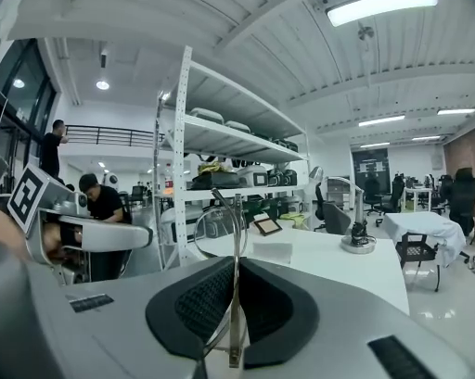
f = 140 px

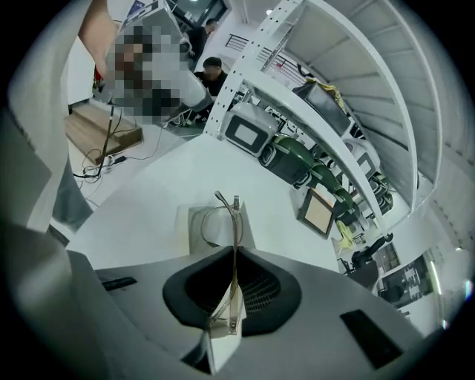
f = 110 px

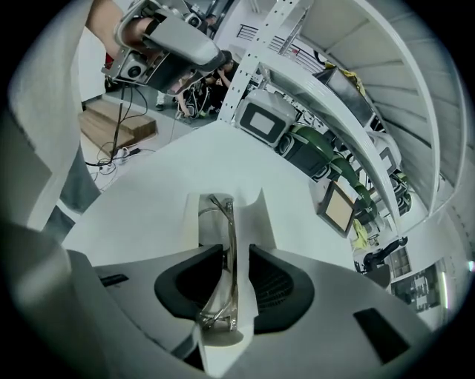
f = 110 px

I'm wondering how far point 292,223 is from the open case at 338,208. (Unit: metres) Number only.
0.19

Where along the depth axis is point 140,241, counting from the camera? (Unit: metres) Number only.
0.09

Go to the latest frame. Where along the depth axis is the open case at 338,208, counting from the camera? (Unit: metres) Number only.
0.26

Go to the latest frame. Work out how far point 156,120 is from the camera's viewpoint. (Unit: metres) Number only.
1.10

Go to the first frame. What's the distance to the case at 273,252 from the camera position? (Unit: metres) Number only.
0.50

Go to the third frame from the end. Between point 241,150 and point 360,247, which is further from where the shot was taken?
point 241,150

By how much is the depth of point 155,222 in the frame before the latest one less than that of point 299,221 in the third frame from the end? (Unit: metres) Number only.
1.43

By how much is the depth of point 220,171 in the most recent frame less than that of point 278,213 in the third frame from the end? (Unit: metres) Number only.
1.39

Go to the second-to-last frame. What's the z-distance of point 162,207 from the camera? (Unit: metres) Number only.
0.15

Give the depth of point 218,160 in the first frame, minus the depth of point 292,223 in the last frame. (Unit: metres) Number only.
1.37

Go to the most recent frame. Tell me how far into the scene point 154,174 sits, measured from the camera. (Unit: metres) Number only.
0.14

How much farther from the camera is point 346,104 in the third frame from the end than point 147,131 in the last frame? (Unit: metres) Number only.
1.41

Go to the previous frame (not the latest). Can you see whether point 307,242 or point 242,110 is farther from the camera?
point 242,110

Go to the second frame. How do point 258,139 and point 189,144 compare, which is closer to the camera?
point 189,144

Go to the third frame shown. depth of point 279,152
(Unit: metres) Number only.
0.60

